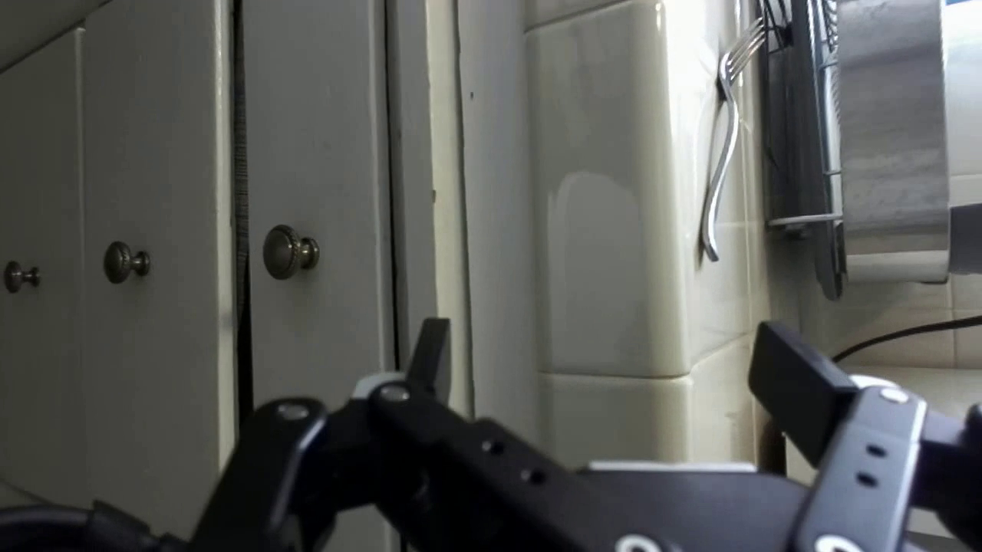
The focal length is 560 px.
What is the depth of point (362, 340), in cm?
29.5
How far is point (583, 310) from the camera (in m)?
0.242
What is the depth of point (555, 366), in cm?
25.0
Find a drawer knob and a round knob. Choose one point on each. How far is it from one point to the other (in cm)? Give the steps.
Drawer knob: at (15, 277), depth ≈ 50.5 cm
Round knob: at (291, 251), depth ≈ 29.6 cm
Offset in the image plane ≈ 32.3 cm
Depth offset = 50.5 − 29.6 = 20.9 cm
Distance = √(offset in the image plane² + depth offset²) = √(32.3² + 20.9²) = 38.5 cm
